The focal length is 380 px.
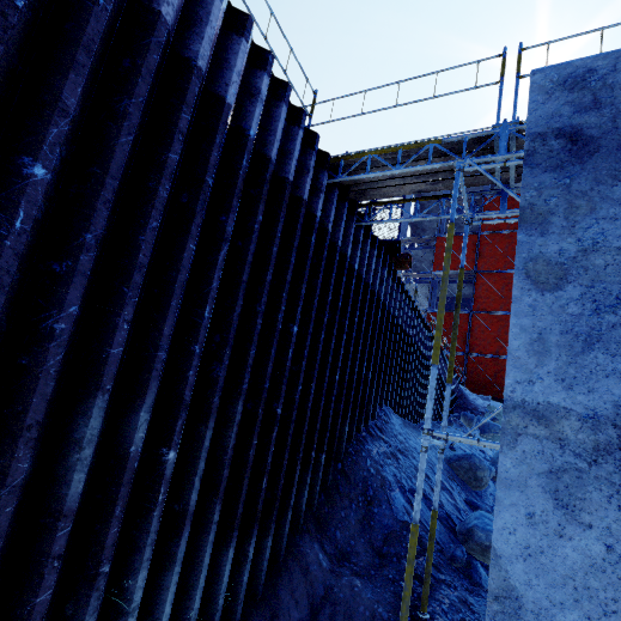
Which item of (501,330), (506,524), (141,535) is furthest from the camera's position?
(501,330)

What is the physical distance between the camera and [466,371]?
36.2 m

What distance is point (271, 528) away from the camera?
18.6ft

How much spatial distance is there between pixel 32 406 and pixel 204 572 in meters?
3.07

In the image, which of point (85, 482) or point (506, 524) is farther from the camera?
point (85, 482)

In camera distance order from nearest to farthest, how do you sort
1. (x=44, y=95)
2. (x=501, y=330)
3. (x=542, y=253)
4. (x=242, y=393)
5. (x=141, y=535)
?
(x=542, y=253)
(x=44, y=95)
(x=141, y=535)
(x=242, y=393)
(x=501, y=330)

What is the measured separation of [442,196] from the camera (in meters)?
7.50

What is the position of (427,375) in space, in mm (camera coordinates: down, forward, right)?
(2774, 16163, 4901)

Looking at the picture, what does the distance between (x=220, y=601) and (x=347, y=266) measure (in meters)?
6.01

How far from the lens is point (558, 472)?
1075 millimetres

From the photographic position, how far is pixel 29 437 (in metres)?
2.70

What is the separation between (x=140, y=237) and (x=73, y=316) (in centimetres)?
98

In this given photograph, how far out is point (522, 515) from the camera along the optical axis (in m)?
1.07

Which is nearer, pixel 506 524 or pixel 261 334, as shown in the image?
pixel 506 524

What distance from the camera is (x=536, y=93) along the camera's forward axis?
1.50 m

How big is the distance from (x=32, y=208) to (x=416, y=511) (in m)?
4.89

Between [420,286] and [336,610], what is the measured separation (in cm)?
3892

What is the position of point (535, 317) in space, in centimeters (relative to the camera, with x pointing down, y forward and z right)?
(3, 124, 71)

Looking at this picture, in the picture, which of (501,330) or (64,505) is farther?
(501,330)

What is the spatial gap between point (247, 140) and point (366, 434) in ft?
23.0

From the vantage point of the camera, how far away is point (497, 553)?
3.49 ft

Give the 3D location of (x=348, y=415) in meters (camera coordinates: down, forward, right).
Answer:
(2.35, 8.35, 0.83)

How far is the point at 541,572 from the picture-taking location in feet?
3.32
